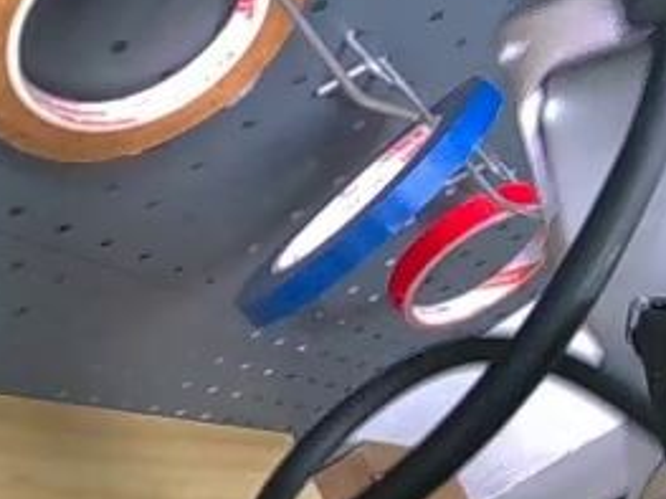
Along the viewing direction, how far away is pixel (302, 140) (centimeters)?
About 36.9 cm from the camera.
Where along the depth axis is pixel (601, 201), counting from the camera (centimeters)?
13.0 cm, roughly.
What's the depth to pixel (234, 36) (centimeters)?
I'd say 30.1 cm.
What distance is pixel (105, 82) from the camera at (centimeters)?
The camera is 29.4 cm from pixel (105, 82).
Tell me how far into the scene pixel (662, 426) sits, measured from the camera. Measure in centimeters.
Pixel (662, 426) sits about 10.7 cm away.
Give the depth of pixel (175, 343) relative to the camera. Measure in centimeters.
Pixel (175, 343) sits about 45.6 cm away.
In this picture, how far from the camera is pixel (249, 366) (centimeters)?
It's 51.3 cm away.
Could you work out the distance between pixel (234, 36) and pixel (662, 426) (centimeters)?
About 22.0 cm.
